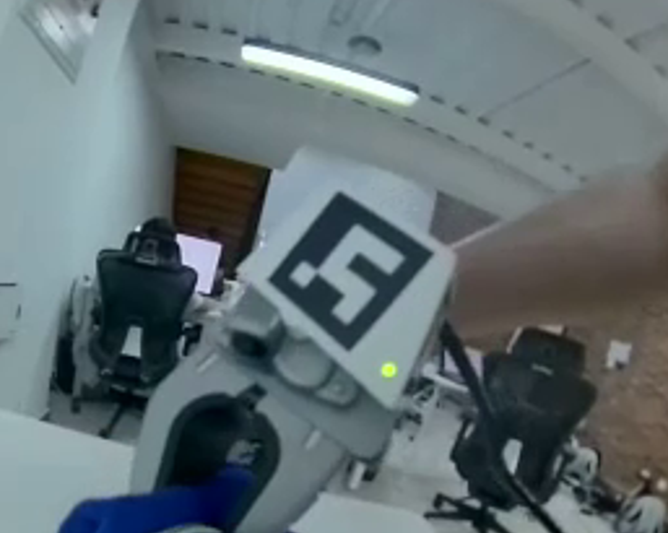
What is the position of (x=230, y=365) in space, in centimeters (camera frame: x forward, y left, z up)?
(17.8, 4.8, -4.6)

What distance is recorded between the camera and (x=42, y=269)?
1.27 meters

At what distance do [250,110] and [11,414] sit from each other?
358.9cm

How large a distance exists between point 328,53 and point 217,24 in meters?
0.87

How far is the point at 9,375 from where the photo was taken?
1.06 meters

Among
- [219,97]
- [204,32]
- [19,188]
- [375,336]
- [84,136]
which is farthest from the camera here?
[219,97]

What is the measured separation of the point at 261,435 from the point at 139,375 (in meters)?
1.84

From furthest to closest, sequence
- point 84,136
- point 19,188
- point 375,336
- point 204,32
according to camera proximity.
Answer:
1. point 204,32
2. point 84,136
3. point 19,188
4. point 375,336

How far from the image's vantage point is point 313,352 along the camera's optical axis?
166mm

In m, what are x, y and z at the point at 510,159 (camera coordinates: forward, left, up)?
(3.810, -1.634, 1.004)

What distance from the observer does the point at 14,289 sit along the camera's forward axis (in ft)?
3.37

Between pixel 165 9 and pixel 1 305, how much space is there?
272.1 cm

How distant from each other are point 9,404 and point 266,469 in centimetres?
152.9

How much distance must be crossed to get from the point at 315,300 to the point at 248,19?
10.726 ft

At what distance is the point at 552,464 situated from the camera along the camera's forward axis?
1.62 m

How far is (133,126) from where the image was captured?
2.72 meters

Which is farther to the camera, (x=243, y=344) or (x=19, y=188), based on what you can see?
(x=19, y=188)

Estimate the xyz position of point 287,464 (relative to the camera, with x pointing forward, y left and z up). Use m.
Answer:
(0.156, 0.017, -0.085)

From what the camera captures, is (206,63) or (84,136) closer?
(84,136)

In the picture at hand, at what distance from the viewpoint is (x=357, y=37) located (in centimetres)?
226.8

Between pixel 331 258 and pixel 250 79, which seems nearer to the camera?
pixel 331 258

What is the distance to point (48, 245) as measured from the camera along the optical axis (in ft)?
4.24

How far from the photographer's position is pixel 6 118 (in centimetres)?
87.0
